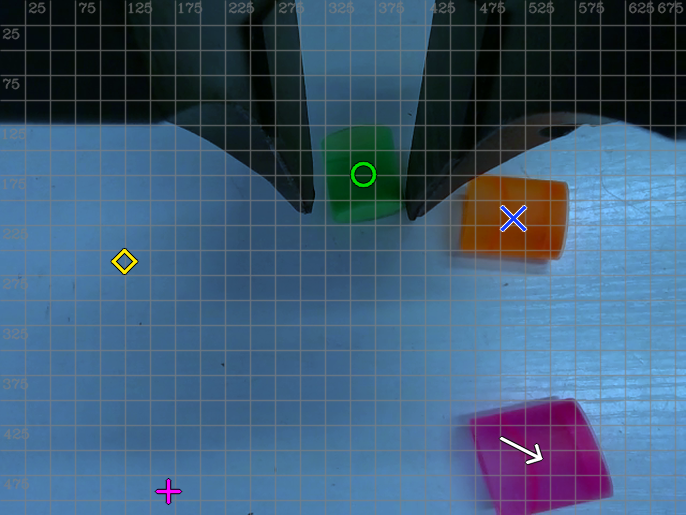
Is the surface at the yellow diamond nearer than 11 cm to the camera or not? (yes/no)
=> No.
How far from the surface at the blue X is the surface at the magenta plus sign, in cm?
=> 14.5
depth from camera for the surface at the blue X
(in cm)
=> 13.3
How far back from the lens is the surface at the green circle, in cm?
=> 14.8
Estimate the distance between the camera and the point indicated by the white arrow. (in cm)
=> 11.2
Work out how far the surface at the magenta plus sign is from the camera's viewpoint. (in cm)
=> 14.0
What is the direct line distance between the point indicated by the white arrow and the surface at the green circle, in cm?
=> 10.2
